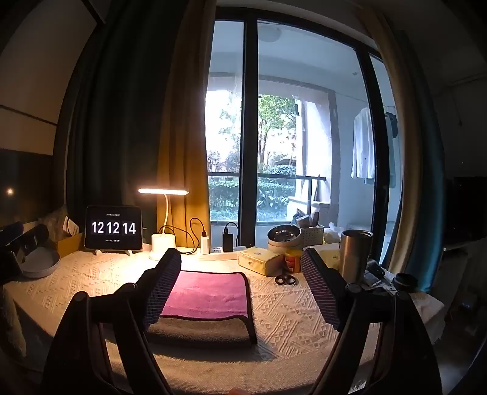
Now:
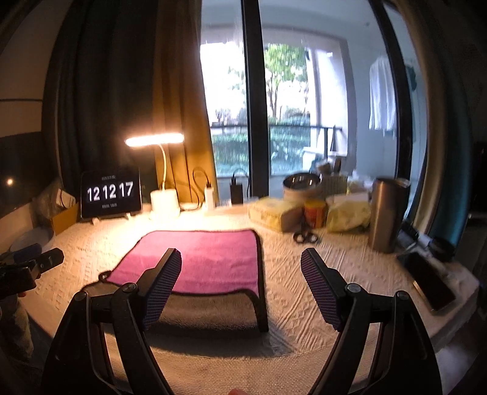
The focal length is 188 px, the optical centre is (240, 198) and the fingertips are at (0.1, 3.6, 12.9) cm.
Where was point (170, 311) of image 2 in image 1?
[181, 330]
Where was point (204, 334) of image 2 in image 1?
[208, 345]
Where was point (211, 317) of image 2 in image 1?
[213, 334]
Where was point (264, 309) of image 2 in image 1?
[253, 330]
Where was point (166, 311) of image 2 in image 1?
[177, 329]
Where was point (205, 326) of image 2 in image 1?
[210, 339]
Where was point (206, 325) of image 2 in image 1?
[211, 339]
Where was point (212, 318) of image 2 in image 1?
[215, 334]
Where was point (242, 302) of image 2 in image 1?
[236, 324]
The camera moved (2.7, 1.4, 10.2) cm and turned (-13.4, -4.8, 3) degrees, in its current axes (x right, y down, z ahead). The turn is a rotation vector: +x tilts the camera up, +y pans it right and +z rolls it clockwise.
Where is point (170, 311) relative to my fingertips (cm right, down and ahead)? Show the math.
Same point in image 1: (181, 330)
Lens distortion: large, but it has little effect on this depth
With the camera's turn undone = (181, 330) rotated by (13.4, 4.8, -3) degrees = (209, 273)
Shift in x = 209 - 170 = 39 px
Pixels from centre = 209 - 240 = -31 px
Depth = (focal length · move right - pixels from centre · move ahead) / shift = (188 · 2.7 - (-31) · 10.2) / 39 = (507.6 - (-316.2)) / 39 = 823.8 / 39 = 21.1 cm
Right of the camera ≈ -9.6 cm
Down from the camera ≈ 15.6 cm
From the fingertips = (right, down, depth) - fingertips = (-9.6, 15.6, 21.1) - (0.1, 3.6, 12.9) = (-9.7, 12.0, 8.2) cm
If I closed now, would that point be between the fingertips? no
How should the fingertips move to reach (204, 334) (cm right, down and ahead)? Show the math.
Same point in image 1: (208, 345)
Lens distortion: too large to triangulate
Depth ≈ 18.5 cm
Right of the camera ≈ -4.5 cm
Down from the camera ≈ 16.8 cm
From the fingertips = (right, down, depth) - fingertips = (-4.5, 16.8, 18.5) - (0.1, 3.6, 12.9) = (-4.6, 13.2, 5.6) cm
If I closed now, would that point be between the fingertips? no
